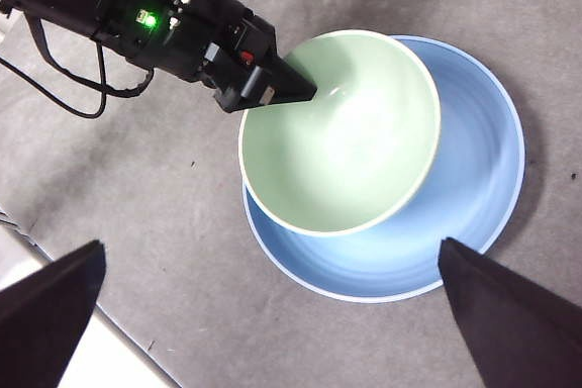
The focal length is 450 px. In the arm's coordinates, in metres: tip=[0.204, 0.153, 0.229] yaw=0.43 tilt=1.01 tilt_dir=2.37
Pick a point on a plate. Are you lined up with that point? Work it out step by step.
Plate: pixel (477, 206)
Where the gripper would land if it went straight down: (441, 347)
Offset right in the picture ≈ 0.040 m
Offset up in the picture ≈ 0.081 m
Picture right, in the arm's axes = (cos(yaw), sin(yaw)) = (cos(0.43), sin(0.43)) = (0.909, 0.417)
Picture up, in the arm's axes = (-sin(yaw), cos(yaw)) = (-0.417, 0.909)
Move = offset right × picture right + offset up × picture up = 0.040 × (0.909, 0.417) + 0.081 × (-0.417, 0.909) = (0.003, 0.090) m
New position = tip + move = (0.204, 0.153) + (0.003, 0.090) = (0.207, 0.243) m
Distance to move = √(0.003² + 0.090²) = 0.090 m
Lined up (within 0.02 m)? 0.090 ≥ 0.02, so no
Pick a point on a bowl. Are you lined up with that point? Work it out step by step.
Bowl: pixel (346, 135)
Where the gripper would land if it went straight down: (441, 347)
Offset right in the picture ≈ -0.035 m
Offset up in the picture ≈ 0.142 m
Picture right, in the arm's axes = (cos(yaw), sin(yaw)) = (cos(0.43), sin(0.43)) = (0.909, 0.417)
Picture up, in the arm's axes = (-sin(yaw), cos(yaw)) = (-0.417, 0.909)
Move = offset right × picture right + offset up × picture up = -0.035 × (0.909, 0.417) + 0.142 × (-0.417, 0.909) = (-0.091, 0.114) m
New position = tip + move = (0.204, 0.153) + (-0.091, 0.114) = (0.113, 0.267) m
Distance to move = √((-0.091)² + 0.114²) = 0.146 m
Lined up (within 0.02 m)? 0.146 ≥ 0.02, so no
